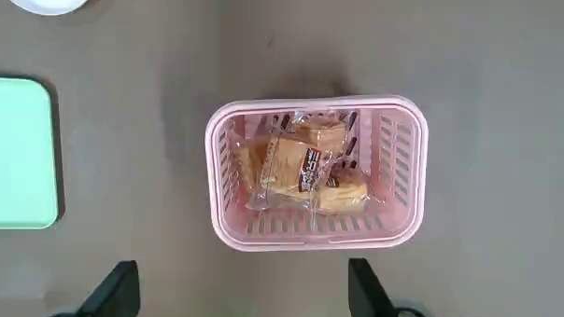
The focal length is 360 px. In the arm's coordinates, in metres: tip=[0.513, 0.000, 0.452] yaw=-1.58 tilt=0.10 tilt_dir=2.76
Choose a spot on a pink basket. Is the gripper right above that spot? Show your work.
Pink basket: at (388, 129)
Spot straight below the gripper: (272, 111)
Offset right in the image ~ 0.172 m
Offset up in the image ~ -0.017 m
Image right, in the arm's axes = (cos(yaw), sin(yaw)) = (cos(-1.58), sin(-1.58)) = (-0.009, -1.000)
Image up, in the arm's axes = (-sin(yaw), cos(yaw)) = (1.000, -0.009)
Move = offset right * image right + offset up * image up = 0.172 * (-0.009, -1.000) + (-0.017) * (1.000, -0.009) = (-0.019, -0.172) m
New position = tip + move = (0.513, 0.000) + (-0.019, -0.172) = (0.494, -0.172) m
Length of the move = sqrt((-0.019)**2 + (-0.172)**2) = 0.173 m
Lined up (within 0.02 m)? 0.173 >= 0.02, so no
